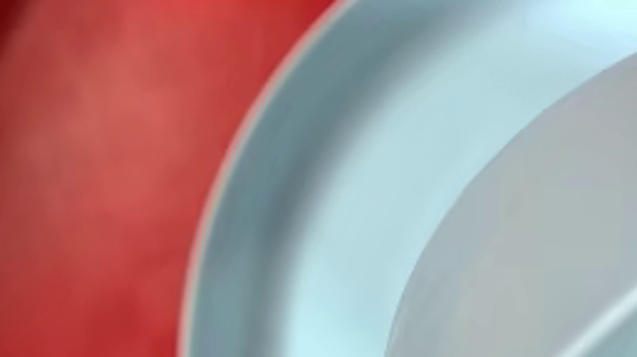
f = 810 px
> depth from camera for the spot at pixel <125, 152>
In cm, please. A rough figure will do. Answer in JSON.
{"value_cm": 18}
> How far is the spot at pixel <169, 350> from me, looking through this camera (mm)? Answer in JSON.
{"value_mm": 173}
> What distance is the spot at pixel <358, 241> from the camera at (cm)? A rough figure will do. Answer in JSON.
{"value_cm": 17}
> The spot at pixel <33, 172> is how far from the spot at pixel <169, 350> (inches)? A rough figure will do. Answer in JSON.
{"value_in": 2}
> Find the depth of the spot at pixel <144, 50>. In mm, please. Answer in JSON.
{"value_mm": 184}
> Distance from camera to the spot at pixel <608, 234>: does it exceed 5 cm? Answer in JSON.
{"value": true}
